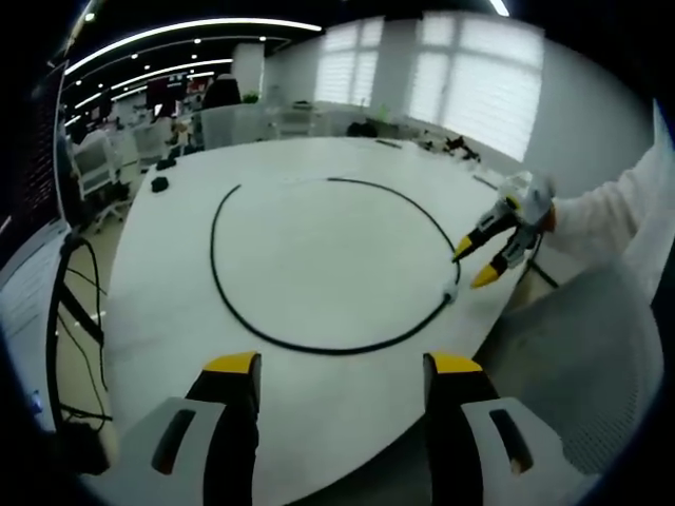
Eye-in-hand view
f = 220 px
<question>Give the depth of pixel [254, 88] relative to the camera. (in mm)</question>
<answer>around 4177 millimeters</answer>
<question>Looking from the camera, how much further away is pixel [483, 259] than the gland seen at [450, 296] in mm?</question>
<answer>around 115 millimeters</answer>
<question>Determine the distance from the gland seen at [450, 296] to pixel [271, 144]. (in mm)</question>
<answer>around 1016 millimeters</answer>
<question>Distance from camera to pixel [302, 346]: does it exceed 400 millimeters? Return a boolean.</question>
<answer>false</answer>
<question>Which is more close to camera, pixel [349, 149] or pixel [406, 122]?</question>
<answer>pixel [349, 149]</answer>
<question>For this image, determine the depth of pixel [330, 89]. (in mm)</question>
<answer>around 3175 millimeters</answer>
